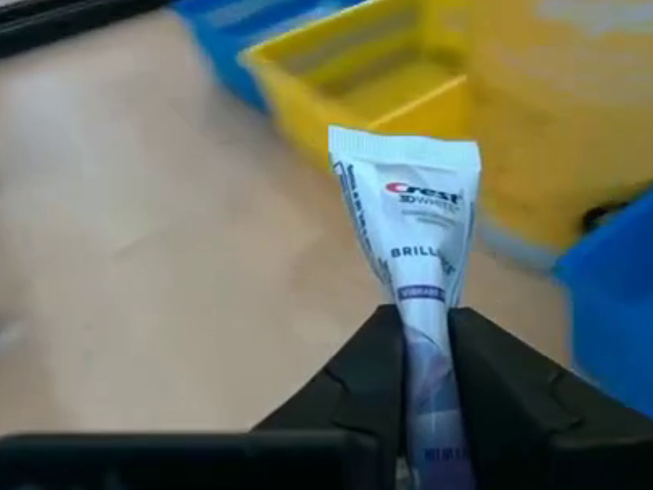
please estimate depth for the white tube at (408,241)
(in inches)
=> Approximately 3.9in
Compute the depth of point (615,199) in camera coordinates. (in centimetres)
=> Approximately 19.2cm
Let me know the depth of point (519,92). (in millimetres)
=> Approximately 176mm
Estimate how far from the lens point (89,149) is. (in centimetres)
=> Approximately 34.2cm
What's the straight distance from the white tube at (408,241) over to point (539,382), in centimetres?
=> Approximately 3.9cm
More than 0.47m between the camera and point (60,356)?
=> No
